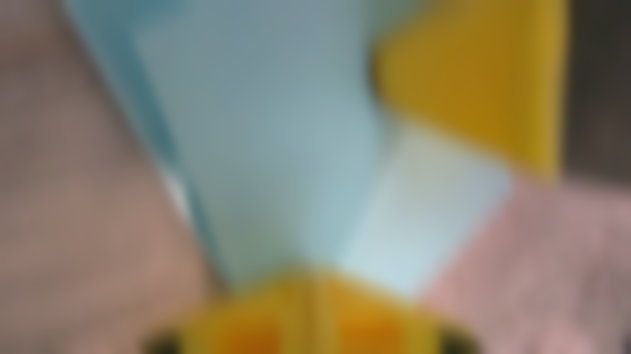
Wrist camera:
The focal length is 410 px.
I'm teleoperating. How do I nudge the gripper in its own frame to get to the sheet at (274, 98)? left: 0.007 m, up: 0.044 m, forward: 0.009 m
